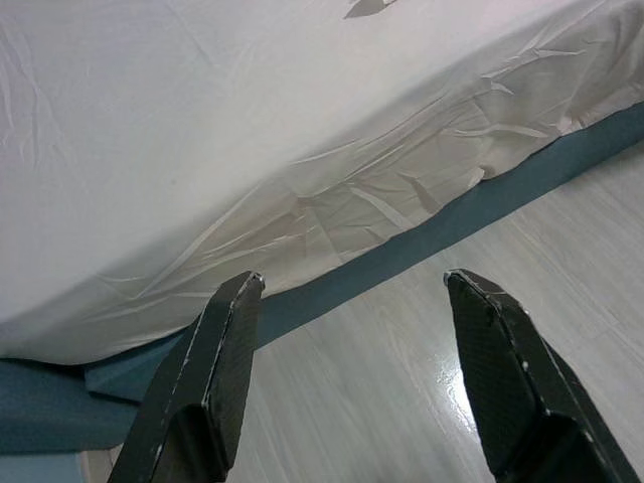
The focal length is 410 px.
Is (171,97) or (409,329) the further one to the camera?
(409,329)

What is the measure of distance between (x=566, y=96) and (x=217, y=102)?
48.0 cm

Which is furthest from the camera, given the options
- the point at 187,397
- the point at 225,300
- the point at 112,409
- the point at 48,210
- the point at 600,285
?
the point at 600,285

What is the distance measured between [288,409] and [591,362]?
1.771 ft

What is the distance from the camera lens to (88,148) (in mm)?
578

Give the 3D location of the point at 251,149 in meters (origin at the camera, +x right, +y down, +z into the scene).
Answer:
(-0.093, -0.109, 0.494)

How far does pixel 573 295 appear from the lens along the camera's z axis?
779 mm

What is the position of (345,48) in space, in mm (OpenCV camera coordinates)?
(21, -247, 532)

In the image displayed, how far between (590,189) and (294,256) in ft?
2.265

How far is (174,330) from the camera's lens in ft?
1.956

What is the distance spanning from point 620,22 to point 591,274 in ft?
1.487

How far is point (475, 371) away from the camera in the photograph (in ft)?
0.308

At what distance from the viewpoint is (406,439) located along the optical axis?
2.332ft

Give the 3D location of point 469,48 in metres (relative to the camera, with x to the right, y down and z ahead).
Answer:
(0.165, -0.225, 0.486)

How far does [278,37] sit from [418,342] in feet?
1.872

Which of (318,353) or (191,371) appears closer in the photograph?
(191,371)

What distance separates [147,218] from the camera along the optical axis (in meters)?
0.488

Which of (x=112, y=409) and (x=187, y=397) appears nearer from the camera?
(x=187, y=397)

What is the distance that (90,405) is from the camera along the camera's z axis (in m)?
0.631

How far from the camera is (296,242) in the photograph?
556mm

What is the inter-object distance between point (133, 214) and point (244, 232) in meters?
0.135

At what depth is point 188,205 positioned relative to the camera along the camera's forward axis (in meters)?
0.480

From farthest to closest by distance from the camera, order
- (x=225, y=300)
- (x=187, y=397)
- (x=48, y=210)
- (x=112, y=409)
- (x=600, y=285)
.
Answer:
(x=600, y=285), (x=112, y=409), (x=48, y=210), (x=225, y=300), (x=187, y=397)
